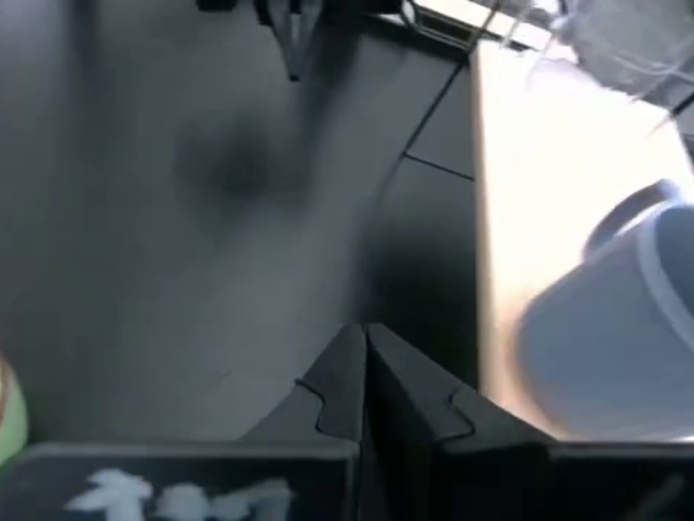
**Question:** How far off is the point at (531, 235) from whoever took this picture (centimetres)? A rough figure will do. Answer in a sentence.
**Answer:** The point at (531, 235) sits 30 cm from the camera.

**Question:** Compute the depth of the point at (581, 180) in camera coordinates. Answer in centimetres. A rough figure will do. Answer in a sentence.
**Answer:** The camera is separated from the point at (581, 180) by 34 cm.

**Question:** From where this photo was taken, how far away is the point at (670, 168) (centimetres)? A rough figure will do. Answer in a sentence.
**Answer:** The depth of the point at (670, 168) is 39 cm.

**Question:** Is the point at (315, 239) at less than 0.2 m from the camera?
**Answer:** no

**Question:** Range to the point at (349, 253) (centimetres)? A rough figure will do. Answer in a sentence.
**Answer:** The estimated depth of the point at (349, 253) from the camera is 43 cm.

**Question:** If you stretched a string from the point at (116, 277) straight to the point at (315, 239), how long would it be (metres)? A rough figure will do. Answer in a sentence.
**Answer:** The distance of the point at (116, 277) from the point at (315, 239) is about 0.17 m.

